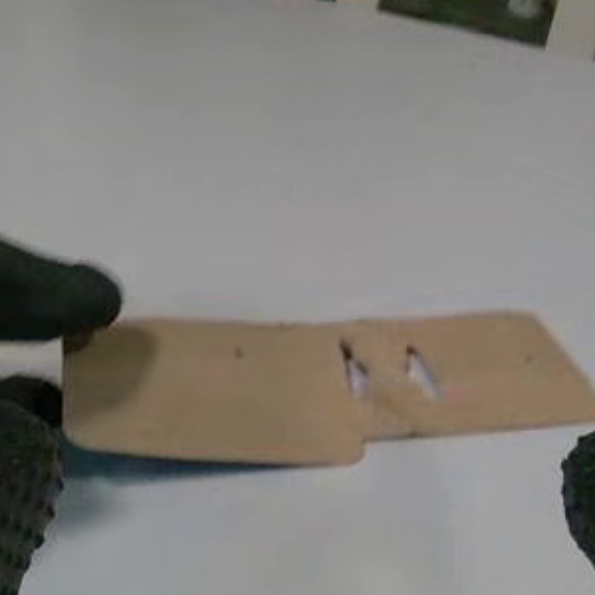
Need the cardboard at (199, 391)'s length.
The overall length of the cardboard at (199, 391) works out to 0.154 m.
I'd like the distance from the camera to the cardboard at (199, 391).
In camera coordinates, the cardboard at (199, 391) has a depth of 0.223 m.
